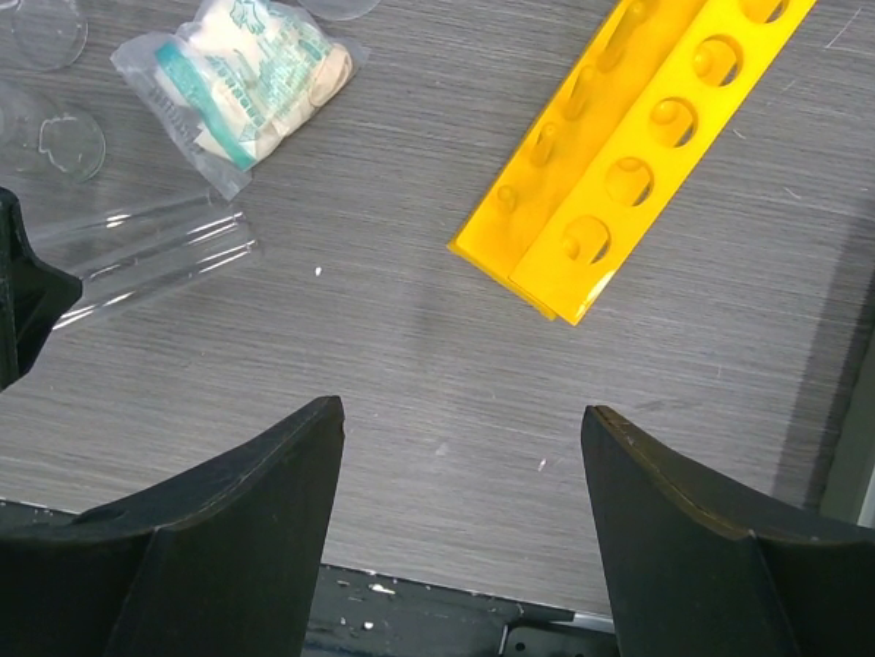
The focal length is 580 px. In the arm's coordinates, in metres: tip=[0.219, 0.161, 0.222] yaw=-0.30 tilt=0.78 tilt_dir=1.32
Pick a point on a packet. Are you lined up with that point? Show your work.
Packet: pixel (242, 76)
Going straight down, the gripper lands at: (481, 346)
Error right in the picture: about -0.134 m
Error up in the picture: about 0.152 m
Picture right, in the arm's axes = (cos(yaw), sin(yaw)) = (cos(-0.30), sin(-0.30)) = (0.955, -0.296)
Picture up, in the arm's axes = (-sin(yaw), cos(yaw)) = (0.296, 0.955)
Move = error right * picture right + error up * picture up = -0.134 * (0.955, -0.296) + 0.152 * (0.296, 0.955) = (-0.083, 0.185) m
Target = tip + move = (0.219, 0.161) + (-0.083, 0.185) = (0.136, 0.346) m
Length of the move = sqrt((-0.083)^2 + 0.185^2) = 0.203 m
Lined up (within 0.02 m)? 0.203 >= 0.02, so no
